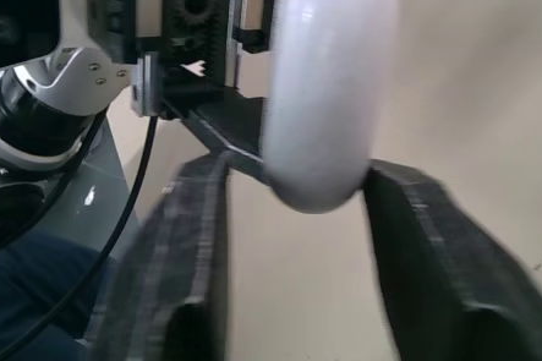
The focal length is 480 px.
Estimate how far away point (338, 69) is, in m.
0.08
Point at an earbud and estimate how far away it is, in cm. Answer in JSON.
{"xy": [338, 5], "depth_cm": 7.8}
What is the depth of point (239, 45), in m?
0.16
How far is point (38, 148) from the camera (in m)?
0.29
